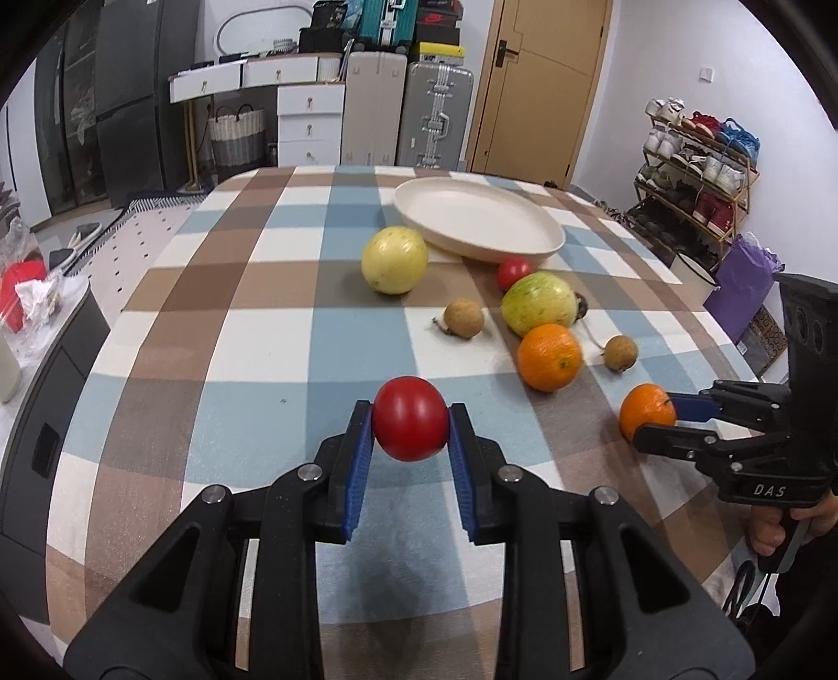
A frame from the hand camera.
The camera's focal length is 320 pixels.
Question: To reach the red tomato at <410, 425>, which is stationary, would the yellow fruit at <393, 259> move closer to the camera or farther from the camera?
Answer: closer

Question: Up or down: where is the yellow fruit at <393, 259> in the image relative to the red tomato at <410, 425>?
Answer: up

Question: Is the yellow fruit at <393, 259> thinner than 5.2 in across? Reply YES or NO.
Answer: YES

